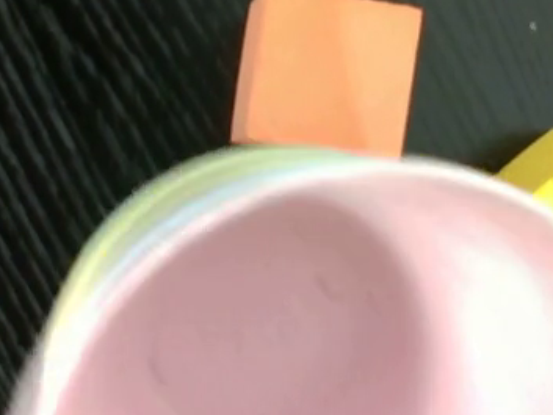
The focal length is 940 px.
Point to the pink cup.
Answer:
(323,387)

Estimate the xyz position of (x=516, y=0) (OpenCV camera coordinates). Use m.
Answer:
(0.066, -0.057, 0.258)

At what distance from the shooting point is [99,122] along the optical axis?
237mm

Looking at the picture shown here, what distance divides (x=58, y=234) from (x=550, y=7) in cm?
14.6

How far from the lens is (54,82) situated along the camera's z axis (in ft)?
0.77

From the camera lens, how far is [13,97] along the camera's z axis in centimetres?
23.3

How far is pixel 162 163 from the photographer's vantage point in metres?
0.24

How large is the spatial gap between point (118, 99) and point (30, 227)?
0.126 feet

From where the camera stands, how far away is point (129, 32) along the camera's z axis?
0.778 feet

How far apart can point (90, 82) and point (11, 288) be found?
0.06 meters

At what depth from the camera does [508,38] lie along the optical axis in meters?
0.26

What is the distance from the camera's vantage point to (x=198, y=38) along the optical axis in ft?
0.79

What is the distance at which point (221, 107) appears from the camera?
0.797 feet

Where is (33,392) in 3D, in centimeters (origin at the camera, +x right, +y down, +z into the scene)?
(-6.0, 4.6, 23.9)

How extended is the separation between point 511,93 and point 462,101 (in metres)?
0.01
